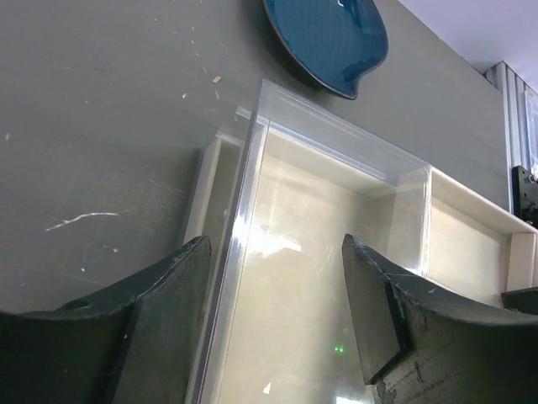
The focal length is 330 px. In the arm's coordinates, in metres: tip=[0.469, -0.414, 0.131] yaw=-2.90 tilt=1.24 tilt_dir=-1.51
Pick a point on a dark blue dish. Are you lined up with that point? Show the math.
Dark blue dish: at (337, 38)
Going straight down, the gripper lands at: (208, 270)
Gap right in the picture ≈ 0.123 m
Gap up in the picture ≈ 0.255 m
Picture right, in the arm's axes = (cos(yaw), sin(yaw)) = (cos(-2.90), sin(-2.90)) = (-0.971, -0.239)
Picture up, in the arm's axes = (-sin(yaw), cos(yaw)) = (0.239, -0.971)
Move = gap right × picture right + gap up × picture up = 0.123 × (-0.971, -0.239) + 0.255 × (0.239, -0.971) = (-0.058, -0.277) m
Goal = tip + move = (0.469, -0.414) + (-0.058, -0.277) = (0.411, -0.691) m
Length of the move = √((-0.058)² + (-0.277)²) = 0.283 m
Lined up (within 0.02 m)? 0.283 ≥ 0.02, so no
